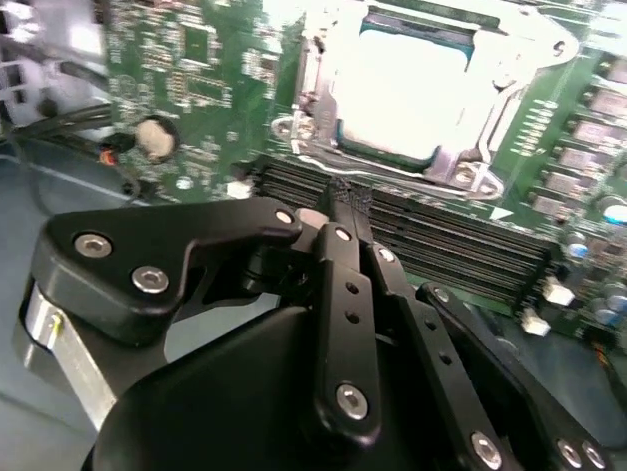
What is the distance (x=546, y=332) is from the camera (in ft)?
0.64

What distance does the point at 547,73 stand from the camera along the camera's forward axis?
138mm

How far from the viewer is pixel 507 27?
5.25 inches

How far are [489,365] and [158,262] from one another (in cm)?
8.1

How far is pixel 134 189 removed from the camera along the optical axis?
218mm

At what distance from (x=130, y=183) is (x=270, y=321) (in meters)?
0.18

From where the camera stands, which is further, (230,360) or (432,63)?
(432,63)

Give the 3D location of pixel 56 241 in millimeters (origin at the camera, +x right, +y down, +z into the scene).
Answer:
(-45, 1, 68)

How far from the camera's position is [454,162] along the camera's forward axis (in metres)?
0.16

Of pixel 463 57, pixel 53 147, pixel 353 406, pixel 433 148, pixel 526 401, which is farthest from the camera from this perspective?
pixel 53 147

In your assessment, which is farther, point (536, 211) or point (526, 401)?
point (536, 211)

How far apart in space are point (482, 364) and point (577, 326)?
0.12 metres

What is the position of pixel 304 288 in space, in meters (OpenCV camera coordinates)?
(-0.003, 0.015, 0.111)

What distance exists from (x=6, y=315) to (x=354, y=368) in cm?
15.6

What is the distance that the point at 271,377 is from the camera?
0.227 ft

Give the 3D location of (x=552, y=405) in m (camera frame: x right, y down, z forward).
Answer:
(0.054, 0.038, 0.089)

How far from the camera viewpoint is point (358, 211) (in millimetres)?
145

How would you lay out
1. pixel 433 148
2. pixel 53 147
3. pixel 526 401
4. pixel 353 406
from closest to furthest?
1. pixel 353 406
2. pixel 526 401
3. pixel 433 148
4. pixel 53 147

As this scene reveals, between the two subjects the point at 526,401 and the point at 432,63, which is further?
the point at 432,63

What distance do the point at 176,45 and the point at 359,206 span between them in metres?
0.11

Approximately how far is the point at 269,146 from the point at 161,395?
147 millimetres

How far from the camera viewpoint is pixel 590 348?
191 mm

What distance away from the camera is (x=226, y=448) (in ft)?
0.18
